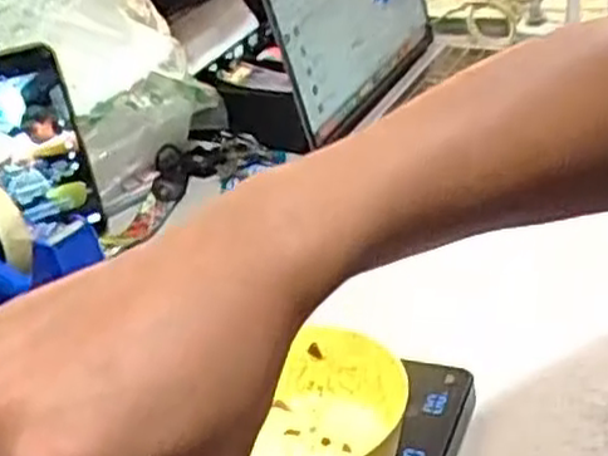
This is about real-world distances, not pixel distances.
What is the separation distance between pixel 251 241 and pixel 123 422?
0.07m

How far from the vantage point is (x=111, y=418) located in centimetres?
22.8

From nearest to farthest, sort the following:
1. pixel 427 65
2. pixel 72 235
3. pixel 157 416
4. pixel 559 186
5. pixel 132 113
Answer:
pixel 157 416 → pixel 559 186 → pixel 72 235 → pixel 132 113 → pixel 427 65

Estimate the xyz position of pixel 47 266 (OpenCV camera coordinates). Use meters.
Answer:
(-0.170, 0.026, 0.590)

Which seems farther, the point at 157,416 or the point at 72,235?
the point at 72,235

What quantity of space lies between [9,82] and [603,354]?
0.48m

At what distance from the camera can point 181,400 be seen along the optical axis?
23.7 cm

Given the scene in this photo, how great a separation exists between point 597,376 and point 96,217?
44.0cm

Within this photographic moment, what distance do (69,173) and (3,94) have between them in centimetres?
8.1

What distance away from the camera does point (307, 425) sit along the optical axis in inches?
19.73

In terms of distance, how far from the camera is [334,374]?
51.2cm

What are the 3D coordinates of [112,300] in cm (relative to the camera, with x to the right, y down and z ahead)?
(-5.5, 2.1, 25.4)

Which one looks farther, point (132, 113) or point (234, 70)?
point (234, 70)

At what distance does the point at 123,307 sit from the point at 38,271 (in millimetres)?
368

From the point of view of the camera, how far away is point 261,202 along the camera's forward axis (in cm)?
27.0

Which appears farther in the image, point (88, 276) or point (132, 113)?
point (132, 113)

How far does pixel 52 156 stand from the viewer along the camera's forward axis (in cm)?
72.7

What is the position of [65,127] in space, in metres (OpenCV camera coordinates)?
(-0.193, -0.081, 0.725)

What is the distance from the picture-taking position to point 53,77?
2.306 ft

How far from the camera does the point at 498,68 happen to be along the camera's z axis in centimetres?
32.1

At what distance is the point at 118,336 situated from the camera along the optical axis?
0.799 feet

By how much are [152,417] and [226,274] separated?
0.154ft

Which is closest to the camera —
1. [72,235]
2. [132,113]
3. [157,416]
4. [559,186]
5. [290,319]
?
[157,416]
